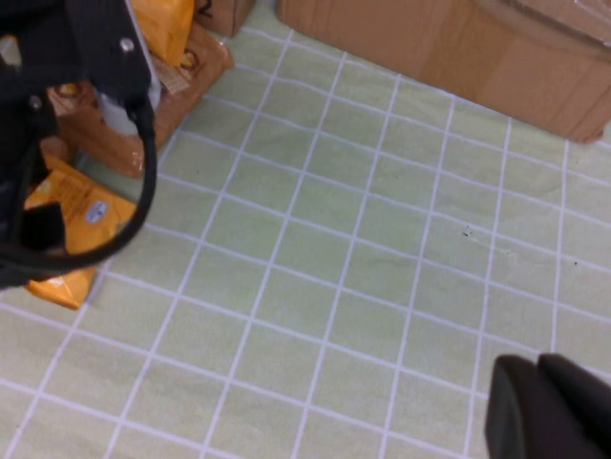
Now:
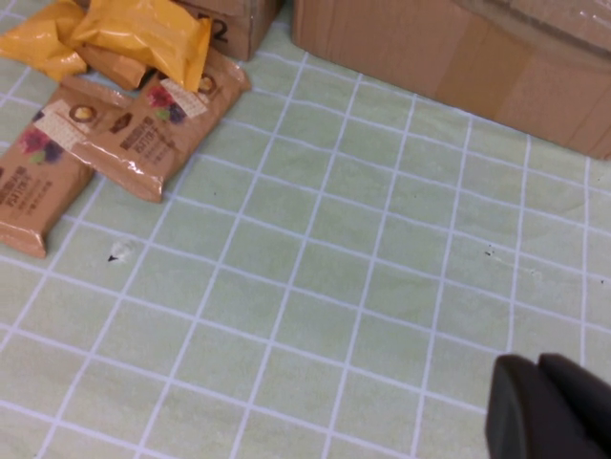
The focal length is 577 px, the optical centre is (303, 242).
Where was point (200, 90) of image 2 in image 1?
[182, 65]
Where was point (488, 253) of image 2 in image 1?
[465, 234]
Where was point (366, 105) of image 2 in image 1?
[350, 85]
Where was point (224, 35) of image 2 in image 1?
[209, 11]
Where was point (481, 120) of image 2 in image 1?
[464, 102]
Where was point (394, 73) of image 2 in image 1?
[379, 52]
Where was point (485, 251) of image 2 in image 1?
[463, 232]
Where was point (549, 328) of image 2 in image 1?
[522, 307]
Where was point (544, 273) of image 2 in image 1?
[519, 254]
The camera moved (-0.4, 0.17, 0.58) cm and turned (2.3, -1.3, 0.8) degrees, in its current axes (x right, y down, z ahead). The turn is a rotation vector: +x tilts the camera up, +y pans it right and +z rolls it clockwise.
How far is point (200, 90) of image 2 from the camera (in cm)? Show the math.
Match in image 1: (182, 65)
Lens distortion: small
Without the rotation = (182, 65) rotated by (-2.3, 1.3, -0.8) degrees = (195, 92)
Parallax in x = 195 - 200 = -5 px, too small to triangulate
Estimated depth ~ 43.7 cm
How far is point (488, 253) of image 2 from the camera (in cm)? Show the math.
Match in image 1: (465, 234)
Lens distortion: small
Without the rotation = (465, 234) rotated by (-2.3, 1.3, -0.8) degrees = (479, 255)
Parallax in x = 479 - 488 = -9 px, too small to triangulate
Estimated depth ~ 41.9 cm
